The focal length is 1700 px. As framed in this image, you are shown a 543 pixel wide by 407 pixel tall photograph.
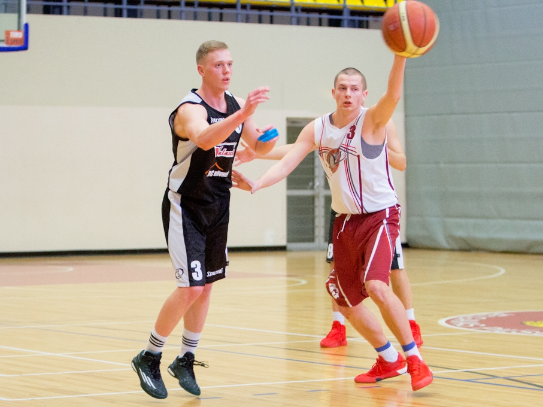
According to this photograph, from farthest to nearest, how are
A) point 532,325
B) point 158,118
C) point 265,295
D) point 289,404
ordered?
1. point 158,118
2. point 265,295
3. point 532,325
4. point 289,404

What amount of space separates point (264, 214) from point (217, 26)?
3828mm

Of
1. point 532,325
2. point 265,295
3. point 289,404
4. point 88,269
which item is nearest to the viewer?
point 289,404

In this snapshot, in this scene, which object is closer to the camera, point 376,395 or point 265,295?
point 376,395

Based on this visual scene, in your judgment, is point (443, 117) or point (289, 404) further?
point (443, 117)

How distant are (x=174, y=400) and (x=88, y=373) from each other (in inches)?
56.8

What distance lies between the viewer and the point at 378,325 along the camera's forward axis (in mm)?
9598

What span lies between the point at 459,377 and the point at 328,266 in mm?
16893

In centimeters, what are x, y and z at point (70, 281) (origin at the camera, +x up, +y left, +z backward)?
(-104, 268, -2276)

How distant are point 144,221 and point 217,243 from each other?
74.2 feet

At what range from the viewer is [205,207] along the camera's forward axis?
8.88 metres

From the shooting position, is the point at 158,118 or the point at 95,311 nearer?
the point at 95,311

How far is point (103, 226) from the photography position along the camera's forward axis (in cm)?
3111

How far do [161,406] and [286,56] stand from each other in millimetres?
24868

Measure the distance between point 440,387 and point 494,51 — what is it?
23496 millimetres

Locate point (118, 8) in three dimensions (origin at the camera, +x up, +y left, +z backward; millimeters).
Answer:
(3700, 2910, -32298)

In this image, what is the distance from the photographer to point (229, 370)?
10.5 metres

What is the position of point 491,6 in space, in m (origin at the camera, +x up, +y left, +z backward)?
(3.76, -4.21, -32.48)

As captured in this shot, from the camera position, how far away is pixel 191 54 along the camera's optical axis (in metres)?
31.7

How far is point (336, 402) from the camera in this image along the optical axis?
8545 mm

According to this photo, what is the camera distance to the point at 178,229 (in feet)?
28.8

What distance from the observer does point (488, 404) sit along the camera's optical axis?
27.3 ft

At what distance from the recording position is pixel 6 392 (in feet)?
29.6
